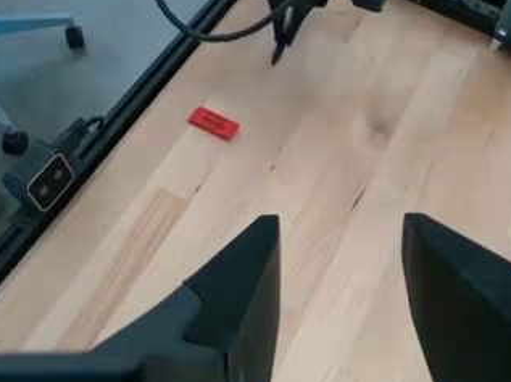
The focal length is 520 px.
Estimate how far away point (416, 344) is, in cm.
44.7
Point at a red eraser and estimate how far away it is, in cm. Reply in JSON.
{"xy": [215, 123], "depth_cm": 53.5}
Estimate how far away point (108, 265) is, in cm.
45.4
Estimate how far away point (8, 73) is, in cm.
151.0
